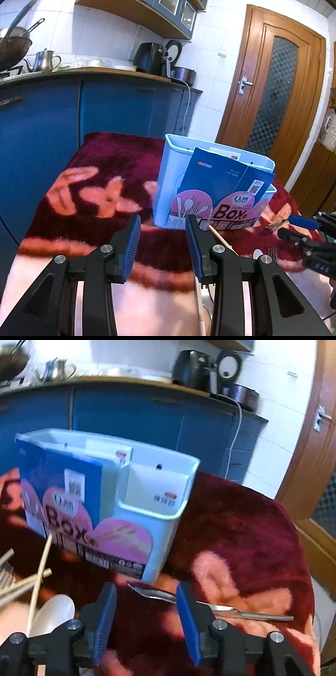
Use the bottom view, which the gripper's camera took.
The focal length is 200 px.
distance camera the fork @ <0, 576>
A rough figure will do. Tell me briefly.
Answer:
Close to 13 cm.
Can you tell how far the pale blue plastic utensil box @ <164, 520> is from the camera? A rough figure will do. Tell me briefly.
Answer:
Somewhere near 15 cm.
How far off is the white spoon @ <54, 613> from whoever took this picture? A rough figure will do. Tell me briefly.
Answer:
I'd say 12 cm.
Camera-to-surface at <9, 417> range? A rough figure will do. Tell me briefly.
Answer:
Estimated at 40 cm.
Tell me how far into the scene the surface at <183, 504> sits, measured from the camera. A rough figure will do. Tell me briefly.
Answer:
It's roughly 17 cm from the lens.
Compute the norm of the vector from the surface at <9, 417> to the fork @ <0, 576>. A rough figure will do. Tell me briefly.
Answer:
It comes to 53 cm.
Which would the camera see as farther away: the surface at <71, 645> or the surface at <273, 446>? Tell me briefly.
Answer:
I think the surface at <273, 446>.
